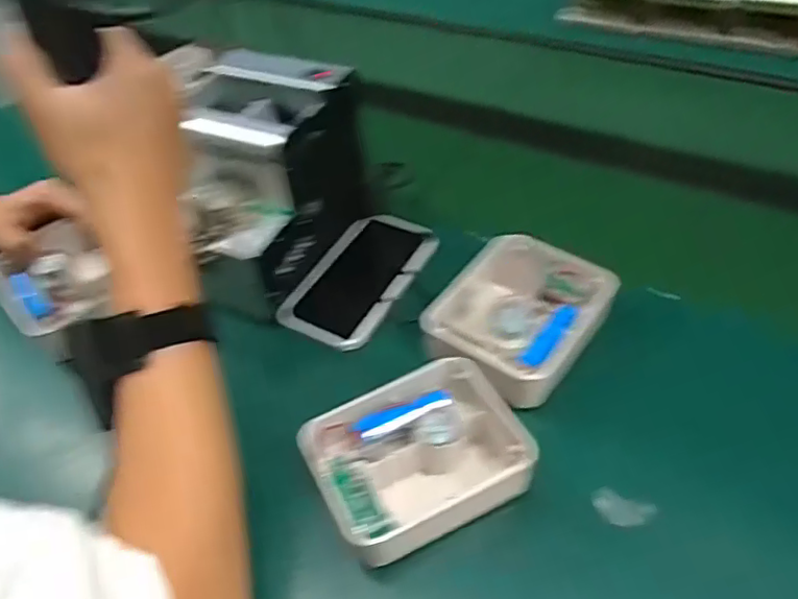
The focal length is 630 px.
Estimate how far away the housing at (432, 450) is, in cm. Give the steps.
Edges: (329, 510), (516, 415)
Physical size: about 14.1 cm
Size in the image = sqrt((516 - 329)^2 + (510 - 415)^2) = 210 px
Depth = focal length * physical size / size in the image = 630 * 14.1 / 210 = 42.3 cm
